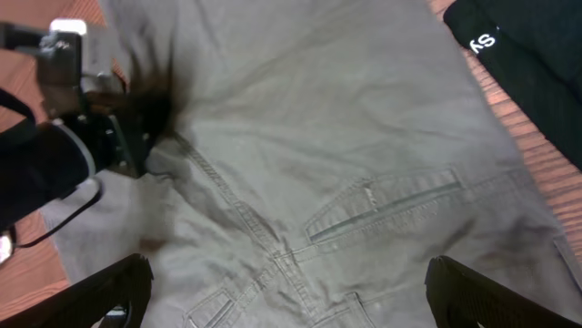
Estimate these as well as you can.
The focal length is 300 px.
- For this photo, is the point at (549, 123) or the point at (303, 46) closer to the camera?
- That would be the point at (549, 123).
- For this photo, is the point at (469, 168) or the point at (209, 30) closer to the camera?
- That would be the point at (469, 168).
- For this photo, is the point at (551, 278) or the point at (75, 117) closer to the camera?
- That would be the point at (551, 278).
